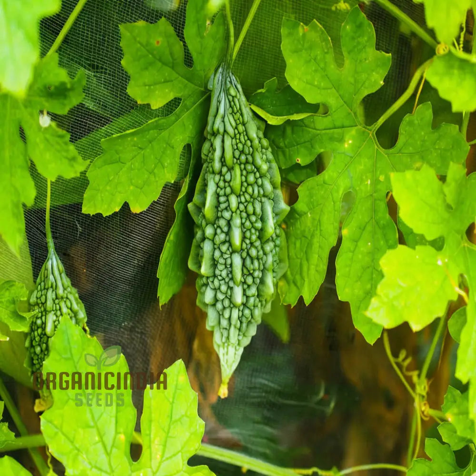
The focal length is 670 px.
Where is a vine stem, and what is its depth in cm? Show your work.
Location: (403, 96)
Edge pixels: (372, 132), (432, 59)
Size in the image = √((432 - 372)² + (132 - 59)²) = 94 px
Real size ≈ 4.4 cm
Distance = focal length · real size / size in the image = 670 · 4.4 / 94 = 31.4 cm
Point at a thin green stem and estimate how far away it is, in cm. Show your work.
Location: (47, 215)
Edge pixels: (47, 178), (49, 249)
Size in the image = √((49 - 47)² + (249 - 178)²) = 71 px
Real size ≈ 3.3 cm
Distance = focal length · real size / size in the image = 670 · 3.3 / 71 = 31.1 cm
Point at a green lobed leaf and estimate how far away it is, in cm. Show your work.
Location: (346, 164)
Edge pixels: (348, 14), (370, 341)
Size in the image = √((370 - 348)² + (341 - 14)²) = 328 px
Real size ≈ 14.6 cm
Distance = focal length · real size / size in the image = 670 · 14.6 / 328 = 29.8 cm
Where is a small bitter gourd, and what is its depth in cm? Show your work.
Location: (236, 223)
Edge pixels: (224, 64), (226, 394)
Size in the image = √((226 - 224)² + (394 - 64)²) = 330 px
Real size ≈ 14.3 cm
Distance = focal length · real size / size in the image = 670 · 14.3 / 330 = 29.0 cm
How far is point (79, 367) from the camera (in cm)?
27.9
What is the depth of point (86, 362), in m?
0.281
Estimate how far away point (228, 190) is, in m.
0.283
